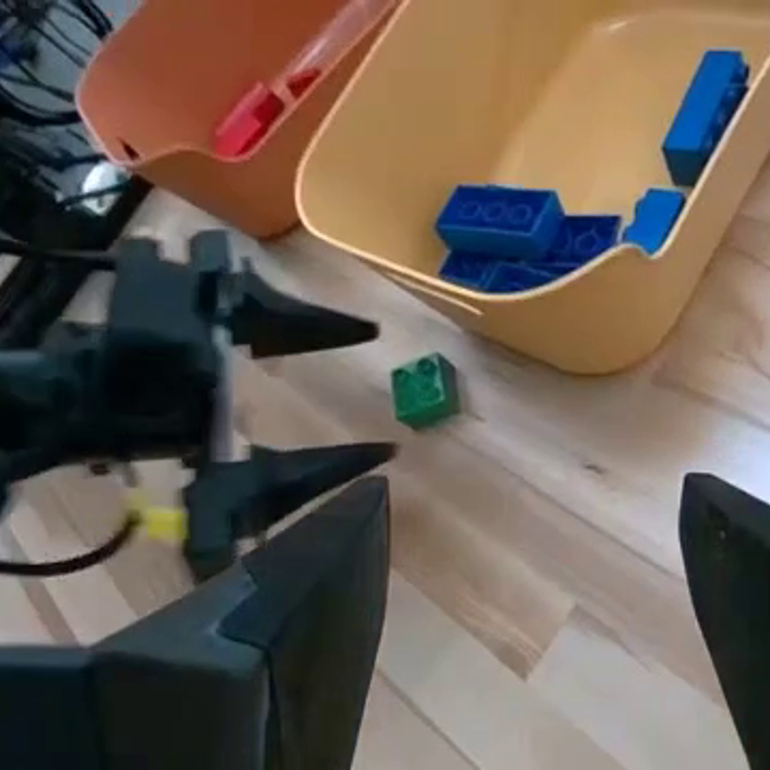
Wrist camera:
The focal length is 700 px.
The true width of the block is thirty-nine millimetres.
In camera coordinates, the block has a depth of three hundred ninety millimetres.
